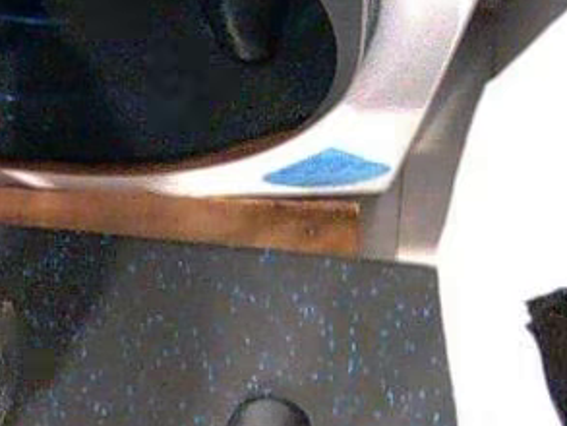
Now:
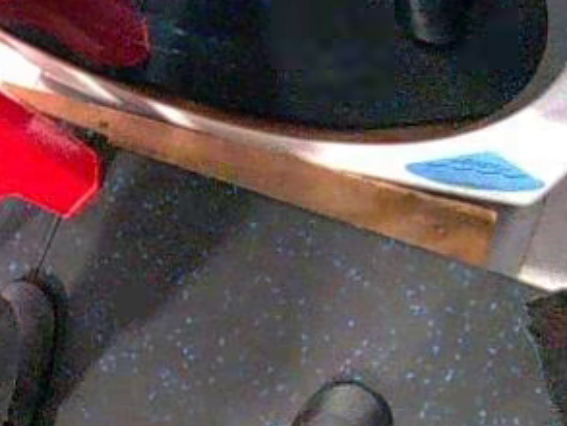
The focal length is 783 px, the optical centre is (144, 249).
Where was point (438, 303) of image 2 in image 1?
[323, 300]
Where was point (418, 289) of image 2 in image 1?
[302, 292]
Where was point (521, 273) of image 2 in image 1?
[399, 255]
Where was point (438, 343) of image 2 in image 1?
[332, 339]
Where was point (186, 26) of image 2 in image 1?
[24, 90]
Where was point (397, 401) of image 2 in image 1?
[309, 404]
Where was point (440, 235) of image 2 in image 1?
[311, 236]
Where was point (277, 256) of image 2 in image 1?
[164, 292]
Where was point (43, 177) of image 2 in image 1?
out of view
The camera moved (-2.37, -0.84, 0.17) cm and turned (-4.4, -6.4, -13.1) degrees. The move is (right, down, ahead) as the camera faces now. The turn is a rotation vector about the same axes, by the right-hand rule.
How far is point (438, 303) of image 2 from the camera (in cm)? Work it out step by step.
Same point in image 1: (323, 300)
Lens distortion: small
Corrected for the turn = (323, 300) rotated by (4.4, 6.4, 13.1) degrees = (406, 291)
Parallax in x = 406 - 438 = -32 px
Pixels from centre = 406 - 144 = 262 px
Depth = (focal length · move right - pixels from centre · move ahead) / parallax = (783 · (-2.37) - 262 · 0.17) / (-32) = (-1855.71 - 44.54) / (-32) = -1900.25 / (-32) = 59.4 cm
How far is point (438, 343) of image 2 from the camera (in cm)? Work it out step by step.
Same point in image 1: (332, 339)
Lens distortion: small
Corrected for the turn = (332, 339) rotated by (4.4, 6.4, 13.1) degrees = (405, 332)
Parallax in x = 405 - 438 = -33 px
Pixels from centre = 405 - 144 = 261 px
Depth = (focal length · move right - pixels from centre · move ahead) / parallax = (783 · (-2.37) - 261 · 0.17) / (-33) = (-1855.71 - 44.37) / (-33) = -1900.08 / (-33) = 57.6 cm
